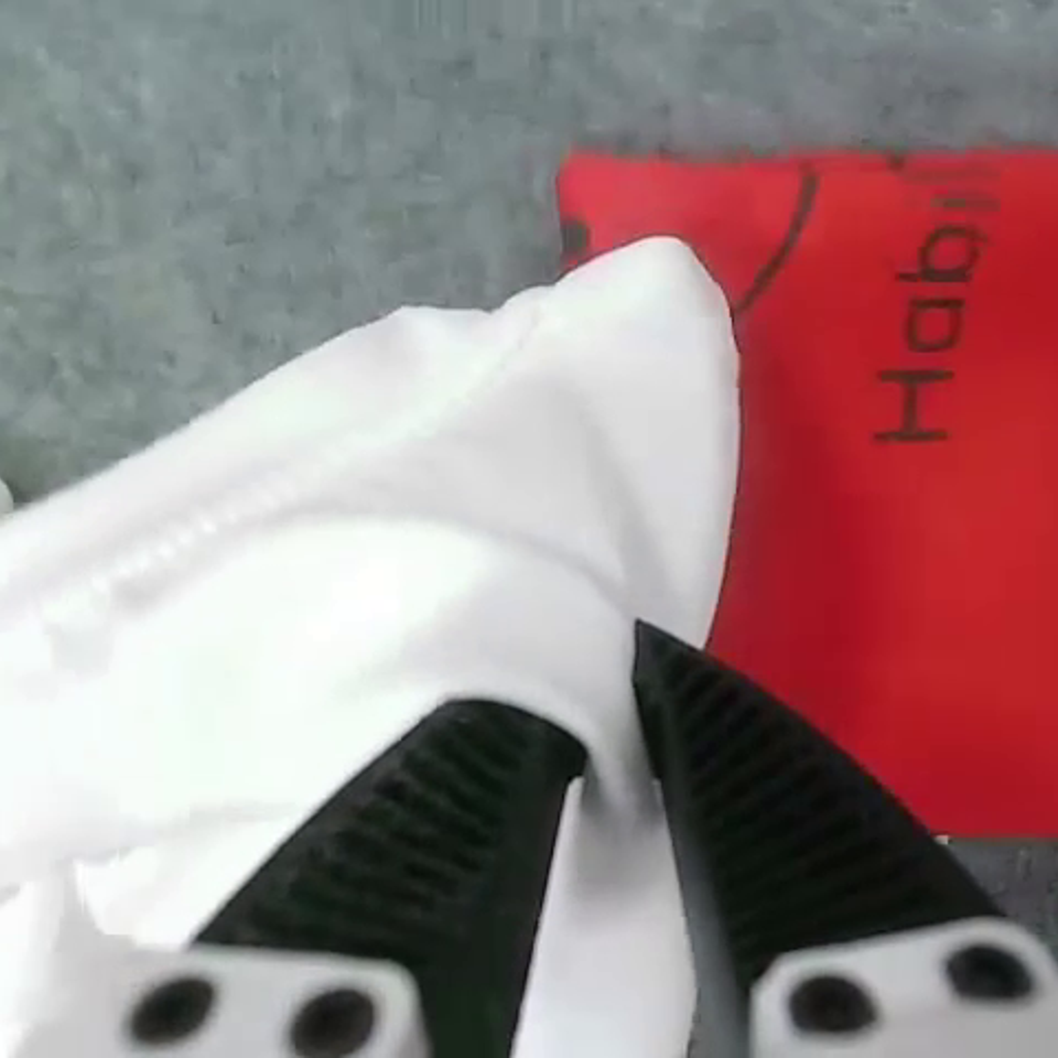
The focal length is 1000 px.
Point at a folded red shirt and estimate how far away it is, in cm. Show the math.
Pixel: (1037, 488)
Edge pixels: (972, 151), (975, 837)
Span in pixels = √((975 - 972)² + (837 - 151)²) = 686 px
Physical span ≈ 15.1 cm
Distance = focal length × physical span / span in pixels = 1000 × 15.1 / 686 = 22.0 cm
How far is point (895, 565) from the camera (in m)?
0.22
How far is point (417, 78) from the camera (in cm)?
22.1
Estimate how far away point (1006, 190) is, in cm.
20.8
